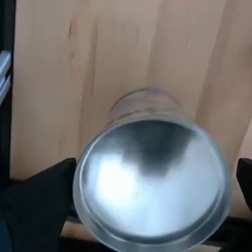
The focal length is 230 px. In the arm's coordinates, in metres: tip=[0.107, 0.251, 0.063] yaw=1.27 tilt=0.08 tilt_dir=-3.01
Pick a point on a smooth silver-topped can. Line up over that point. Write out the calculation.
Smooth silver-topped can: at (150, 183)
Spot straight below the gripper: (161, 166)
Error right in the picture ≈ -0.005 m
Error up in the picture ≈ -0.004 m
Picture right, in the arm's axes = (cos(yaw), sin(yaw)) = (cos(1.27), sin(1.27)) = (0.296, 0.955)
Picture up, in the arm's axes = (-sin(yaw), cos(yaw)) = (-0.955, 0.296)
Move = error right × picture right + error up × picture up = -0.005 × (0.296, 0.955) + (-0.004) × (-0.955, 0.296) = (0.002, -0.006) m
New position = tip + move = (0.107, 0.251) + (0.002, -0.006) = (0.109, 0.245) m
Length of the move = √(0.002² + (-0.006)²) = 0.006 m
Lined up to begin with (within 0.02 m)? 0.006 < 0.02, so yes
